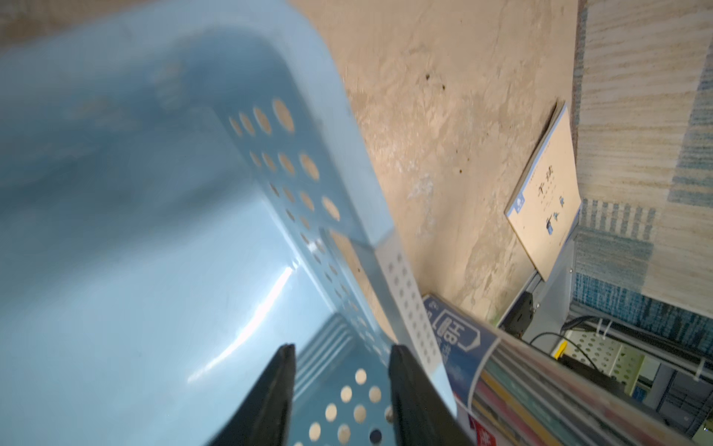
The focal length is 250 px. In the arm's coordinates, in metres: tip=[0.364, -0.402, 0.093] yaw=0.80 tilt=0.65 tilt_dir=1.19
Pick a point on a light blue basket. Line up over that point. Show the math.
Light blue basket: at (172, 262)
Spot straight below the gripper: (281, 284)
Gap right in the image: about -0.051 m
Gap up in the image: about 0.025 m
Image right, in the arm's axes = (cos(yaw), sin(yaw)) = (cos(0.80), sin(0.80)) = (0.697, 0.717)
Image up, in the arm's axes = (-sin(yaw), cos(yaw)) = (-0.717, 0.697)
Move = gap right * image right + gap up * image up = -0.051 * (0.697, 0.717) + 0.025 * (-0.717, 0.697) = (-0.053, -0.019) m
Target = tip + move = (0.364, -0.402) + (-0.053, -0.019) = (0.311, -0.421) m
Distance to move = sqrt((-0.053)^2 + (-0.019)^2) = 0.056 m
Lined up before the move (within 0.02 m)? 0.056 >= 0.02, so no
